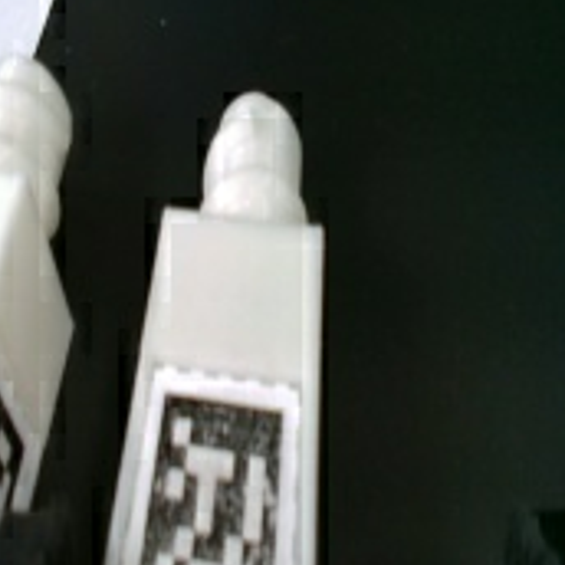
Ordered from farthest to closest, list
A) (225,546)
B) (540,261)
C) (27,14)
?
(27,14) → (540,261) → (225,546)

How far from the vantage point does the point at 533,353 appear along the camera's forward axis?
12.2 centimetres

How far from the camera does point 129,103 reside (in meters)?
0.15

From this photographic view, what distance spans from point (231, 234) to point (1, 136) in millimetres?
54

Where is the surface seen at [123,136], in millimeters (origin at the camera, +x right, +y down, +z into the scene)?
(-45, -23, 143)

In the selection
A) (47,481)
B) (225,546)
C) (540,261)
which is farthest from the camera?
(540,261)

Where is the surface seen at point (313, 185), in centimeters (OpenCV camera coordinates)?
(0.8, -1.4, 13.8)

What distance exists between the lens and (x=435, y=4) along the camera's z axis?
0.16 metres

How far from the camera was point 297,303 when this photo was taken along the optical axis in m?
0.09

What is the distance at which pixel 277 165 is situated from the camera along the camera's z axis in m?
0.11

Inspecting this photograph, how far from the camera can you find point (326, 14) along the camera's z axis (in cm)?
16.2

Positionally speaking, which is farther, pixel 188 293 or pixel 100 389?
pixel 100 389

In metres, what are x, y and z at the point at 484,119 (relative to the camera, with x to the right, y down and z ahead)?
(0.056, -0.025, 0.147)

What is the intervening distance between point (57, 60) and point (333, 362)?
0.326ft

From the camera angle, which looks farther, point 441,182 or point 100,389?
point 441,182

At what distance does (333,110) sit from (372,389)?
0.05m

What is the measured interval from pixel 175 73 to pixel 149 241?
0.04 meters

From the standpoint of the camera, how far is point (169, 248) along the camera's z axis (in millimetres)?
94

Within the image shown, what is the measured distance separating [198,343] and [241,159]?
3.1 cm

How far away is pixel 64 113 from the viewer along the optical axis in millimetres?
120

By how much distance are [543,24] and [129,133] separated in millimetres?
125

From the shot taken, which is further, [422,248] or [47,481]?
[422,248]

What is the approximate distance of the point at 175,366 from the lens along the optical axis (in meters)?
0.09
